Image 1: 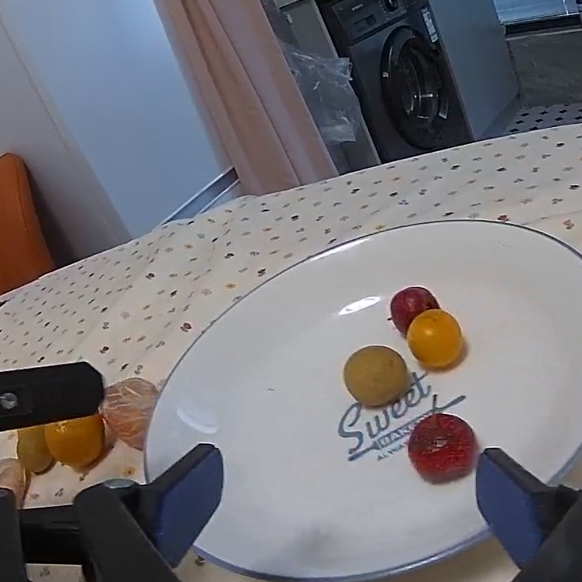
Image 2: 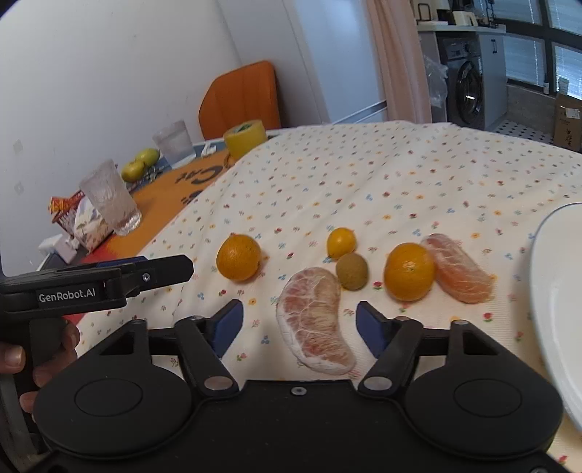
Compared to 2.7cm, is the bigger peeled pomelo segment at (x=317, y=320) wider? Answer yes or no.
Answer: yes
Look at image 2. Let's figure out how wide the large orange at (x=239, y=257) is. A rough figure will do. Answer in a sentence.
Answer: That'd be about 4cm.
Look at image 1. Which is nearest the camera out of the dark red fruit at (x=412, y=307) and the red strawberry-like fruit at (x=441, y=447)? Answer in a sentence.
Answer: The red strawberry-like fruit is closer to the camera.
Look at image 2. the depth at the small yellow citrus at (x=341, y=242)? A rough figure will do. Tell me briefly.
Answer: Maybe 22cm.
